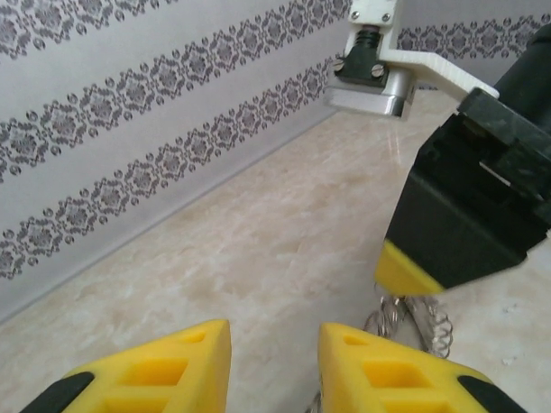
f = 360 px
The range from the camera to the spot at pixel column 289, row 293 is 40.1 cm.
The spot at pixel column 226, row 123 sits 68.4 cm from the camera.
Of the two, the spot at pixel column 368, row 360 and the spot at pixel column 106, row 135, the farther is the spot at pixel column 106, row 135.
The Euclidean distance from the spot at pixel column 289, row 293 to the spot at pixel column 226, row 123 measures 39.9 cm.
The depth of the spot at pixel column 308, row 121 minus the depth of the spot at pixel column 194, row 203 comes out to 15.1 cm.
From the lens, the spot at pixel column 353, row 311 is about 35.7 cm away.
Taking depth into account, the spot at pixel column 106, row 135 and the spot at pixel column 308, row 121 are 41.8 cm apart.
